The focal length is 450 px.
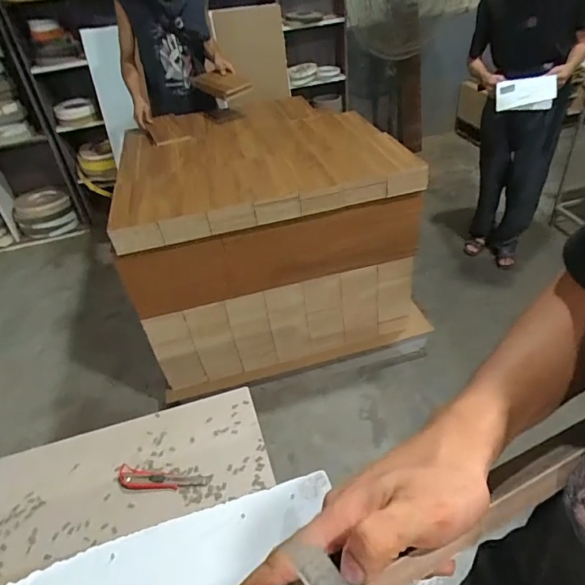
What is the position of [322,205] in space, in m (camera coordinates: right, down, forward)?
(0.097, -0.276, 1.430)

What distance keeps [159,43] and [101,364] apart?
57.54 inches

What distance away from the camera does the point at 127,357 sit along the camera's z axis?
2.24m

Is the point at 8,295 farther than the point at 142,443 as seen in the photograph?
Yes

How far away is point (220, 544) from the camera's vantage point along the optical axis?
71.1 centimetres

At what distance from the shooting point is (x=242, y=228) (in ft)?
4.61

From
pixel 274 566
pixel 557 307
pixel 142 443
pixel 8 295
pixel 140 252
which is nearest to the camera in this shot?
pixel 274 566

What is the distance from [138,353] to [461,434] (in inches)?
86.93

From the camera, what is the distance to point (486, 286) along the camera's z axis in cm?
244.6

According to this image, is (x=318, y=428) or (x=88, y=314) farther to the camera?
(x=88, y=314)

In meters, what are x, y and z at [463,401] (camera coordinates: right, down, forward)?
(0.115, 0.073, 0.302)

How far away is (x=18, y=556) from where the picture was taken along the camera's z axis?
2.754 ft

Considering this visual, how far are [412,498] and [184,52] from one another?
2241 millimetres

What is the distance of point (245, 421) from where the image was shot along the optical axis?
103.2cm

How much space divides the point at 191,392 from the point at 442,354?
1124mm

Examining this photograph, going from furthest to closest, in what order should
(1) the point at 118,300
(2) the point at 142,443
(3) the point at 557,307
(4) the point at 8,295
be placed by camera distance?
(1) the point at 118,300 > (4) the point at 8,295 > (2) the point at 142,443 > (3) the point at 557,307

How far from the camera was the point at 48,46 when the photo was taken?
2222 millimetres

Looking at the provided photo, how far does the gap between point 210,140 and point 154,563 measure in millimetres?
1358

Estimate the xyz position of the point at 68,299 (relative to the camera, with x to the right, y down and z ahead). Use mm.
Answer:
(-1112, 33, 2234)

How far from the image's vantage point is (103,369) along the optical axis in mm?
2130

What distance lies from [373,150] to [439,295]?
1.06 metres

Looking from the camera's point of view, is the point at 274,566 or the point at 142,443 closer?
the point at 274,566

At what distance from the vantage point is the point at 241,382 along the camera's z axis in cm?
183.6
